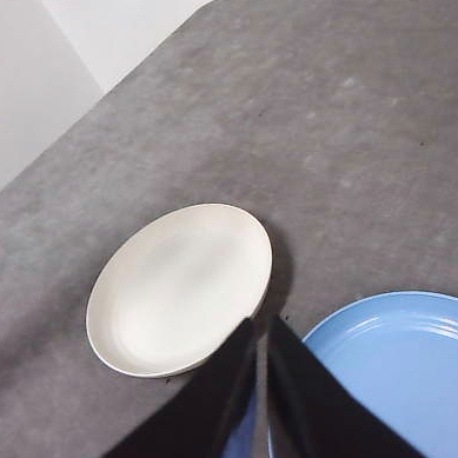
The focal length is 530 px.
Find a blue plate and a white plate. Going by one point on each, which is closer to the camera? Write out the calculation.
Blue plate: pixel (431, 362), depth ≈ 40.6 cm
White plate: pixel (183, 281), depth ≈ 55.3 cm
Comparison: 40.6 < 55.3
Closer to the camera: blue plate
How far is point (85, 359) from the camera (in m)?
0.532
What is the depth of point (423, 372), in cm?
40.3
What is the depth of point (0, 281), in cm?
66.2
